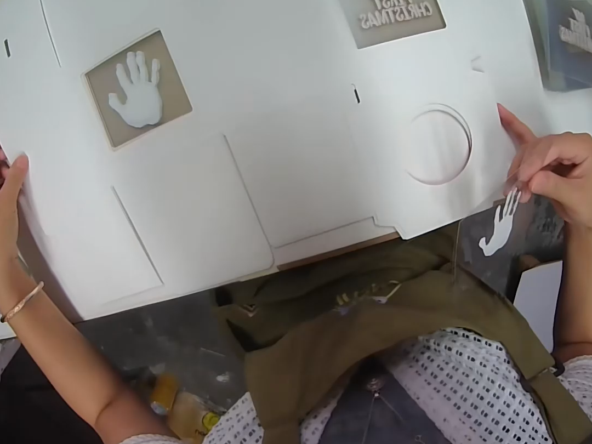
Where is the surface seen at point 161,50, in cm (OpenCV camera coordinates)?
(-11.0, -14.1, 23.5)

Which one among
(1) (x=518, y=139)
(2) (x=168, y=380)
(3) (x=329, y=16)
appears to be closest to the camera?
(3) (x=329, y=16)

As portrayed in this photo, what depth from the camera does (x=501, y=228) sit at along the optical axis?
22.4cm

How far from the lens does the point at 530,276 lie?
41.09 inches

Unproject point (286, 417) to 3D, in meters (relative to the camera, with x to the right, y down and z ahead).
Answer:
(-0.007, 0.148, 0.227)

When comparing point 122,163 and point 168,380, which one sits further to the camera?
point 168,380

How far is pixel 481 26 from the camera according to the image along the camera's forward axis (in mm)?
236

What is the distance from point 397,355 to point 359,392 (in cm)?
4.5

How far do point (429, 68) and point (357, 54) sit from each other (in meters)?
0.06

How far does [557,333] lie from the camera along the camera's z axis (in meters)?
0.32

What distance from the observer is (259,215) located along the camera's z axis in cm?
28.8

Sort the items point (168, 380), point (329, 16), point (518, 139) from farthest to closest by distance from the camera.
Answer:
point (168, 380) → point (518, 139) → point (329, 16)

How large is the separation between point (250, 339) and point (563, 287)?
1.252 feet

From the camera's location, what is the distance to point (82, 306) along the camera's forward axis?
12.60 inches

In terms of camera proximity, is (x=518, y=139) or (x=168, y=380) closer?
(x=518, y=139)

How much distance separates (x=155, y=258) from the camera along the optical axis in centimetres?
29.8

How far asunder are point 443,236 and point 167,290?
320 mm

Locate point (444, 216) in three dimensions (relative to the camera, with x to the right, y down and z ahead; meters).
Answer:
(0.138, -0.006, 0.295)

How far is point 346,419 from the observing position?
0.22m

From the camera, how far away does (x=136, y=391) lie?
1.20 m

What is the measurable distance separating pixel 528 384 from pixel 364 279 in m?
0.20

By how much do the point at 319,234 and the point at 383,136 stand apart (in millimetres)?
101

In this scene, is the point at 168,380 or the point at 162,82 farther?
the point at 168,380
